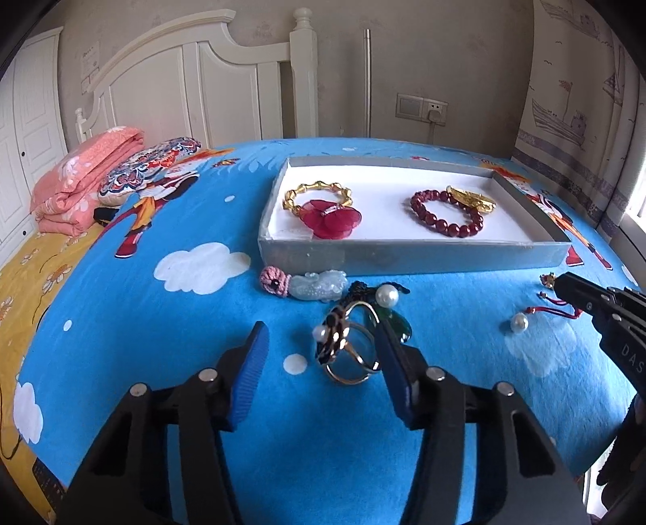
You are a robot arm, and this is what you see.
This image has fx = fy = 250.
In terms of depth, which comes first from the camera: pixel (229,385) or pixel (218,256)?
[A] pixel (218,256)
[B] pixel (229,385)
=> B
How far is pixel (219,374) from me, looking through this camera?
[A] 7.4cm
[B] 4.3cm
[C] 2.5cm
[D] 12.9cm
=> A
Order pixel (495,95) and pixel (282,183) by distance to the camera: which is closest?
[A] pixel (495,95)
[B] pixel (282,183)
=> B
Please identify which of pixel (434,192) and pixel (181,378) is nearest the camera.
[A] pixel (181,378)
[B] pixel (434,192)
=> A
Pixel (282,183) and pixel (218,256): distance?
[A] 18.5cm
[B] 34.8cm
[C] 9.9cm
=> C
